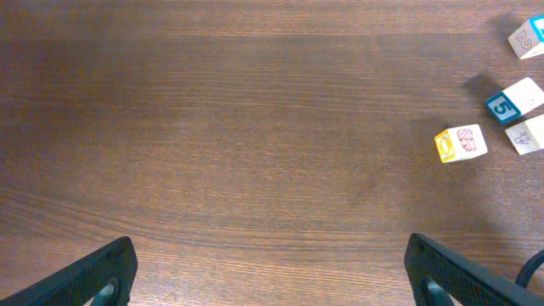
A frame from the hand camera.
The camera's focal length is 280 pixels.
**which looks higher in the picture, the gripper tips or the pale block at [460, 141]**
The pale block at [460, 141] is higher in the picture.

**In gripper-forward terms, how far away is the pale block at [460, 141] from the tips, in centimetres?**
About 17.7cm, forward only.

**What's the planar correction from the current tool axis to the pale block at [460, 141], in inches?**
Shift 7.3in right and 1.4in down.

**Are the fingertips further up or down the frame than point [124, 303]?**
In the frame, the fingertips appear further up.

